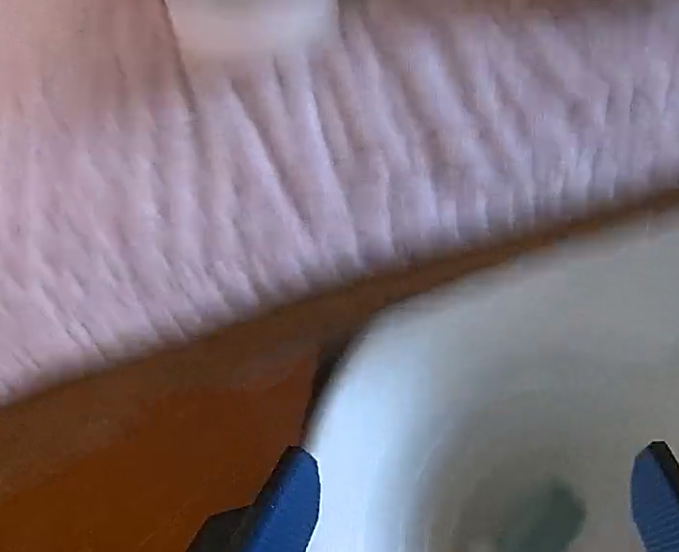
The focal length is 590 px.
How far back from the lens is the small white pill bottle located at (258,19)?
14.8 centimeters.
depth of the lilac quilted table located at (190,193)
14.6 centimeters.
How much distance separates the camera from the teal sponge located at (539,542)?
33.5 centimeters.
For my depth test, please say which of the spot at pixel (523,99) and the spot at pixel (362,425) is the farther object.
The spot at pixel (362,425).
What's the depth of the spot at pixel (59,102) in this frame?
18.1 centimeters.
Measure how much further back the spot at pixel (345,427) is relative to the spot at pixel (290,202).
5.7 centimeters.
Along the viewing direction, how far away is the spot at pixel (59,318)?
13.7 centimeters.
